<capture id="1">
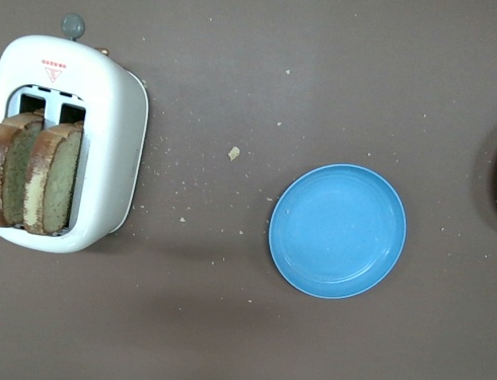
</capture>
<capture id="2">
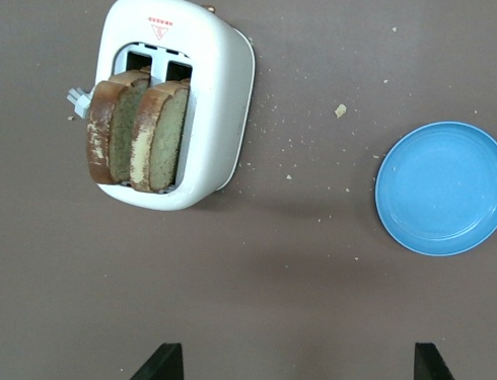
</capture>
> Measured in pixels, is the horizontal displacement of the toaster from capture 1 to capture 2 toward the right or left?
right
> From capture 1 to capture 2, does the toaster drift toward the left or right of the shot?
right
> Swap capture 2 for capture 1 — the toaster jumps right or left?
left
